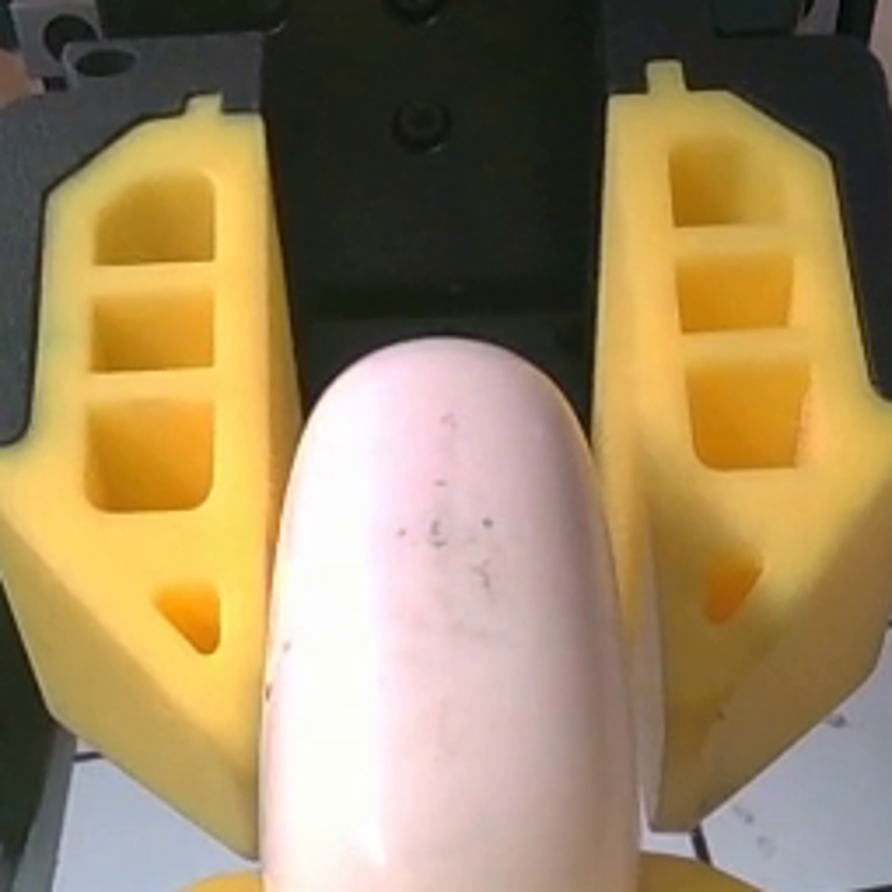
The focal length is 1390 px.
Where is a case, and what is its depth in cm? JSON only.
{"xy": [456, 676], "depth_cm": 7.4}
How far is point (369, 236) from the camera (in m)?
0.162
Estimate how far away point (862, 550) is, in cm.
10.7
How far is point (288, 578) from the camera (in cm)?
8.4
